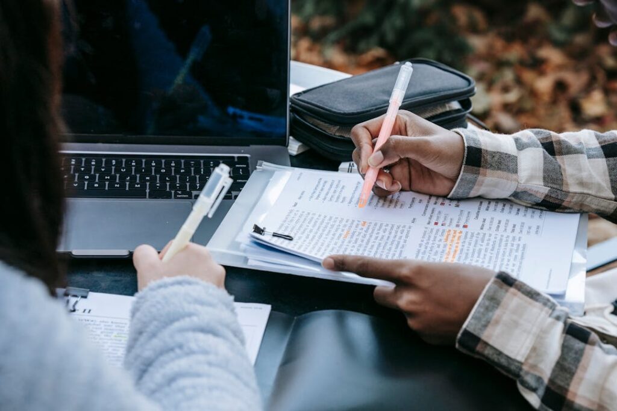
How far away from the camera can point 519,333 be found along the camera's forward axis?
1.96 ft

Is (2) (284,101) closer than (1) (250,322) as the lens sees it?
No

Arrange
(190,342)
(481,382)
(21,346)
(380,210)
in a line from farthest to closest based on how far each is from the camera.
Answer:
(380,210) → (481,382) → (190,342) → (21,346)

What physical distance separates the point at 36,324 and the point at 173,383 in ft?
0.38

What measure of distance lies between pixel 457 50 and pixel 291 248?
6.40 feet

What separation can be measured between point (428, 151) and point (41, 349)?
0.56m

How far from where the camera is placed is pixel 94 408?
1.31 ft

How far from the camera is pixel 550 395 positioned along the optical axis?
0.57 metres

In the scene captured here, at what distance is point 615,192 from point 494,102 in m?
1.79

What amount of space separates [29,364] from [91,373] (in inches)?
1.5

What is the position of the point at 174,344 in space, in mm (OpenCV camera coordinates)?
(-104, 108, 490)

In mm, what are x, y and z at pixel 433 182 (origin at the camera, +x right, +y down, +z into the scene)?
(165, -31, 835)

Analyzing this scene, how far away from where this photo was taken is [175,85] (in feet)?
2.96

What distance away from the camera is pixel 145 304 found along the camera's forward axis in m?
0.52

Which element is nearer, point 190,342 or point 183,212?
point 190,342

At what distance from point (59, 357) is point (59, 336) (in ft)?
0.04

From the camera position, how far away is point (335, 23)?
2.73m

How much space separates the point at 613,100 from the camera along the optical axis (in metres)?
2.48

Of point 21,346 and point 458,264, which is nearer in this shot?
point 21,346

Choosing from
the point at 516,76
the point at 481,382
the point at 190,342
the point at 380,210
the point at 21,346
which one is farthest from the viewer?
the point at 516,76

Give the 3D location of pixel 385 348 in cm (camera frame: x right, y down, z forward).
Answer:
(8, 14, 62)

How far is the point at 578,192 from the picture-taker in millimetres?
805

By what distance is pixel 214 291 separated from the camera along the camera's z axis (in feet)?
1.76
